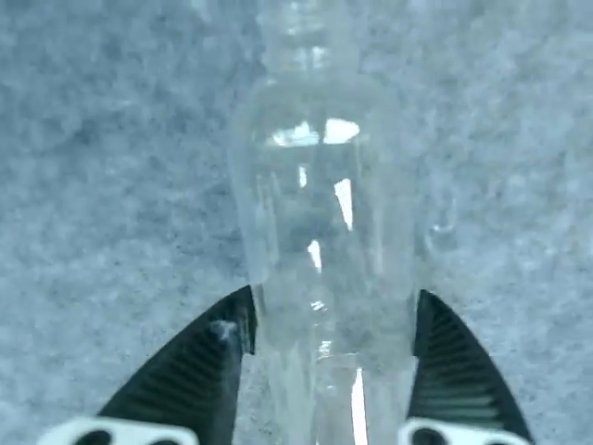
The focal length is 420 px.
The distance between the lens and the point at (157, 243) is 12.9 centimetres.
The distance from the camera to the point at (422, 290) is 12.8 centimetres.
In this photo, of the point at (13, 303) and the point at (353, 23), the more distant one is the point at (13, 303).
